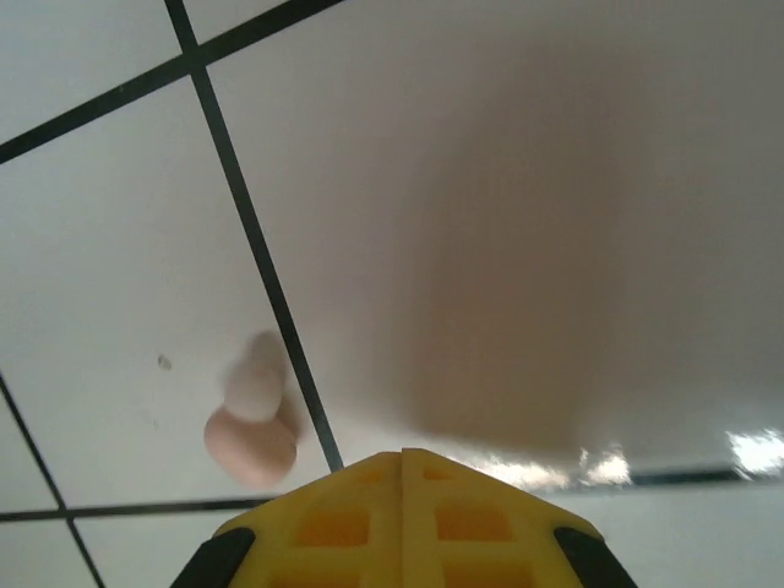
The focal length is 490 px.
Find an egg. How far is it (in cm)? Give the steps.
Position in the image: (257, 452)
Edges: (216, 410), (283, 477)
Size in the image = sqrt((283 - 216)**2 + (477 - 410)**2) = 95 px
Real size ~ 2.1 cm
Depth = focal length * real size / size in the image = 490 * 2.1 / 95 = 10.8 cm
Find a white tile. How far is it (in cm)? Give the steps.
Position in the image: (129, 268)
Edges: (65, 136), (192, 497)
Size in the image = sqrt((192 - 65)**2 + (497 - 136)**2) = 383 px
Real size ~ 9.5 cm
Depth = focal length * real size / size in the image = 490 * 9.5 / 383 = 12.2 cm
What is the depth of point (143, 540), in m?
0.14
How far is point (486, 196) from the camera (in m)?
0.09
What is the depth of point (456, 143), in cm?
8.4
